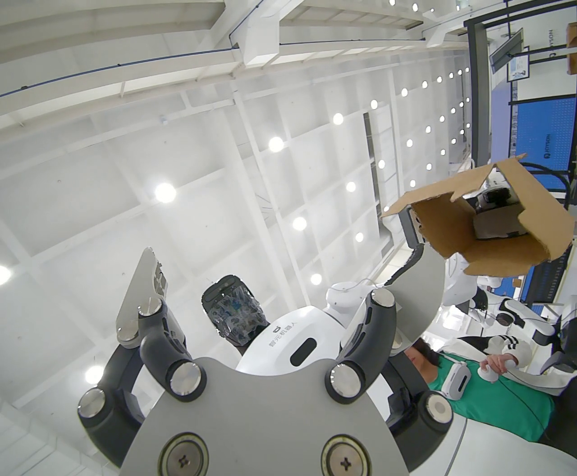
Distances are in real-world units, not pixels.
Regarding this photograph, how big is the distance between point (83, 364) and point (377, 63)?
722.4cm

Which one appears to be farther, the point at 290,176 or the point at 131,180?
the point at 290,176

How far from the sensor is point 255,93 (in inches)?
132.65

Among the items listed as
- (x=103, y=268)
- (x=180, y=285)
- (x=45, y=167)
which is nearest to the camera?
(x=45, y=167)

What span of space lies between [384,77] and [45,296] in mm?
6765

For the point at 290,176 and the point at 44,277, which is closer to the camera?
the point at 44,277

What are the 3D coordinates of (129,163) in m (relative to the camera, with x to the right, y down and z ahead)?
(-1.854, -0.838, 2.741)

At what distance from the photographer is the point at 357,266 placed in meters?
4.907

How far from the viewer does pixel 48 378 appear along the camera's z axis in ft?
8.900

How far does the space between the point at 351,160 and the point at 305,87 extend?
159.9 cm

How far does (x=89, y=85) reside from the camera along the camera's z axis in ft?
6.910

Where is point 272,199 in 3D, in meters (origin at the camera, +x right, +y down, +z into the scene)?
(-0.090, -0.495, 3.644)

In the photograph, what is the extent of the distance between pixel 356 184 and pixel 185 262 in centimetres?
357.5

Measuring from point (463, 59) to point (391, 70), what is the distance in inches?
83.51

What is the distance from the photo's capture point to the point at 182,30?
285.2 cm

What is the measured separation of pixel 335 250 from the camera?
4540 mm

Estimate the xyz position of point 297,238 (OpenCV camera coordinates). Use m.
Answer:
(0.366, 0.165, 4.059)

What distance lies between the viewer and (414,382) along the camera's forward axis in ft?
0.232

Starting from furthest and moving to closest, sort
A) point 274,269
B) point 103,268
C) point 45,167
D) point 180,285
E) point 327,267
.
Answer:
point 327,267 → point 274,269 → point 180,285 → point 103,268 → point 45,167

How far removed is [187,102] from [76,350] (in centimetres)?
368.3

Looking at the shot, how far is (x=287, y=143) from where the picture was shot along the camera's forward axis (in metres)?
3.709

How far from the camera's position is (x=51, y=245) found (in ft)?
8.111
